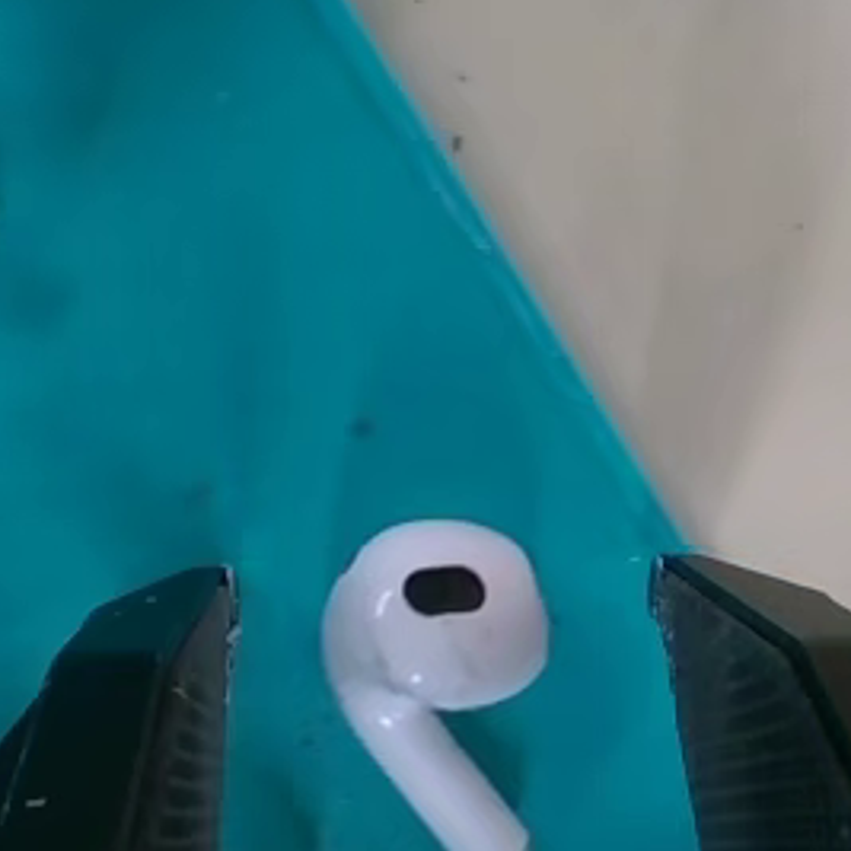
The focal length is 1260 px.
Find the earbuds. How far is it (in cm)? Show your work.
Position in the image: (435, 635)
Opposite edges: (435, 521), (435, 836)
Size in the image = 836 - 521 = 315 px
Real size ≈ 2.9 cm
Distance = focal length · real size / size in the image = 1260 · 2.9 / 315 = 11.6 cm
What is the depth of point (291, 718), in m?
0.12
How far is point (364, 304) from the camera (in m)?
0.12
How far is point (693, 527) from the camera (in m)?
0.13
